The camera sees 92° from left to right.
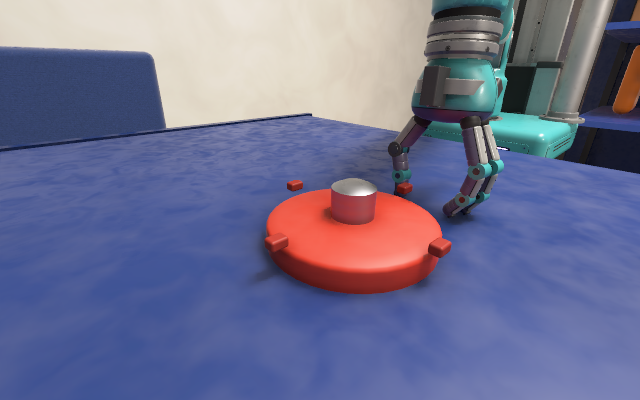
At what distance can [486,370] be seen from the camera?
5.81 inches

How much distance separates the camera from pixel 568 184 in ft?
1.277

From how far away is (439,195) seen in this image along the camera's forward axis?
35.0cm

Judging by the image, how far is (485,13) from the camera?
240mm

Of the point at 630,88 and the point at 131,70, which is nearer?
the point at 131,70

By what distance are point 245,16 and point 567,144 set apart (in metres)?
1.973

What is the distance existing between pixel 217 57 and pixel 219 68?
6.4cm

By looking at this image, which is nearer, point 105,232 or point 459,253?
point 459,253

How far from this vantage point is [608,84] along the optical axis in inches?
102.65

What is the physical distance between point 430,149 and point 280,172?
28.6 cm

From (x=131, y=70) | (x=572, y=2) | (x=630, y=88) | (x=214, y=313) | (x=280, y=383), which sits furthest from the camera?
(x=630, y=88)

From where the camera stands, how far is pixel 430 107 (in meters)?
0.277

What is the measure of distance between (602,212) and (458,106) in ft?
0.659

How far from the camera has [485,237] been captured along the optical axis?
26.4 cm

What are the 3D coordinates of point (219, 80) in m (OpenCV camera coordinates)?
(-0.655, -0.779, 2.012)

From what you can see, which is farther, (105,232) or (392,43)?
(392,43)

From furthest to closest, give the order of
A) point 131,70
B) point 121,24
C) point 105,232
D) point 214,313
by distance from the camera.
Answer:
point 121,24, point 131,70, point 105,232, point 214,313

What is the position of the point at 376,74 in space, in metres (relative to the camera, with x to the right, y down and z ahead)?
(0.556, -1.234, 3.034)

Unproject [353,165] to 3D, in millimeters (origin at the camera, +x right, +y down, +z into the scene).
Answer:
(49, -51, 453)

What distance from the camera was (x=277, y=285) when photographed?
20.3cm

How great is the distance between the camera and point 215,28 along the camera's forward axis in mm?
1900

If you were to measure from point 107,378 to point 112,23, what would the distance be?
1969 mm

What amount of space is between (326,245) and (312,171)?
0.749 feet
